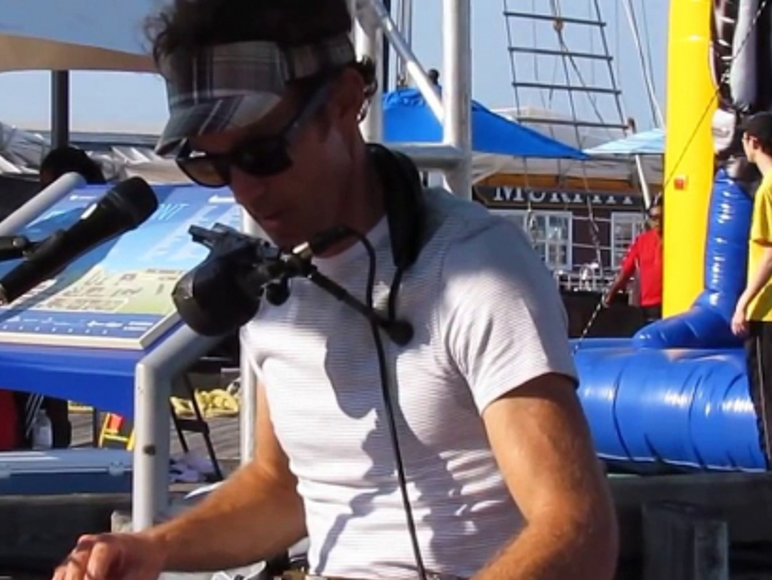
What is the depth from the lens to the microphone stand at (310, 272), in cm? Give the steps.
Edge pixels: (263, 285), (413, 332)
Actual span parallel to the image plane: about 19.0 cm
Span in the image = sqrt((413 - 263)^2 + (332 - 285)^2) = 157 px
Focal length: about 1950 px
Distance = focal length * actual span / span in the image = 1950 * 19.0 / 157 = 236.0 cm
